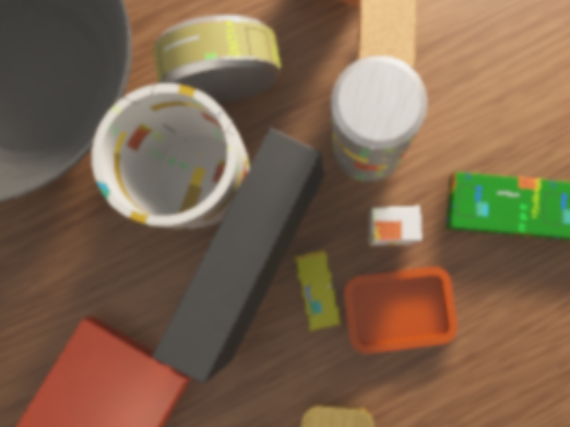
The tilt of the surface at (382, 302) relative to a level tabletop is 0°.
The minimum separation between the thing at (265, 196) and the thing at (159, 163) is 0.5 cm.
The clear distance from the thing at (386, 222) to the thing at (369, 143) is 2.7 cm.
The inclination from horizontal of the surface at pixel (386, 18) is 0°.
